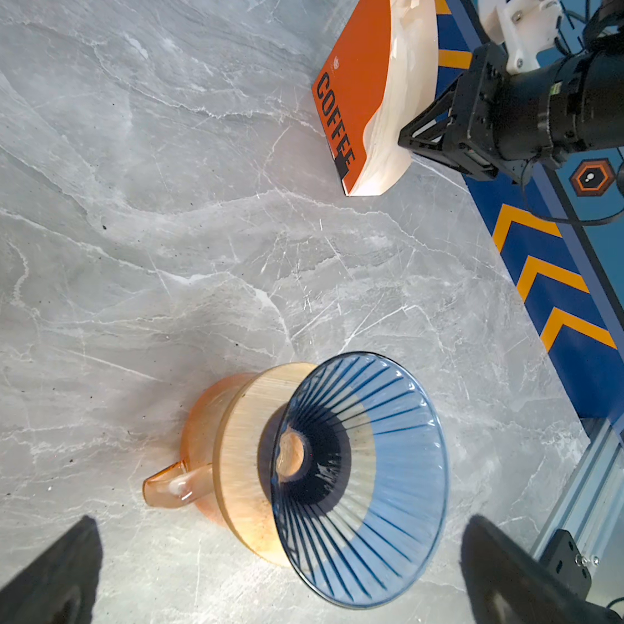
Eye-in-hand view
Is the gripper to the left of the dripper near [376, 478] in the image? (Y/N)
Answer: Y
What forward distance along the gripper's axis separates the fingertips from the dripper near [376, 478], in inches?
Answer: approximately 3.3 inches
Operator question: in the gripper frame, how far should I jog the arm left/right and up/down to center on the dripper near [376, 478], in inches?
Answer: right: 2.0 inches, down: 2.8 inches
